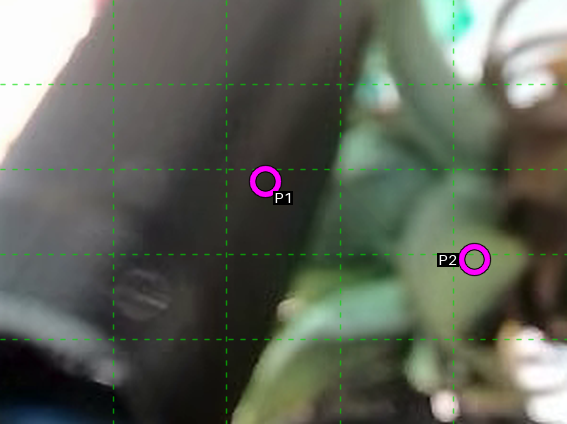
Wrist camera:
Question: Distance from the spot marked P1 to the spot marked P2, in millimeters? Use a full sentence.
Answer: The 3D distance between the spot marked P2 and the spot marked P1 comes to 49 mm.

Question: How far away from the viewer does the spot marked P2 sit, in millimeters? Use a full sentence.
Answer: Seen from the camera, the spot marked P2 lies at a depth of 98 mm.

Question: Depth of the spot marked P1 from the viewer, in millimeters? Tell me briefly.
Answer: The depth of the spot marked P1 is 66 mm.

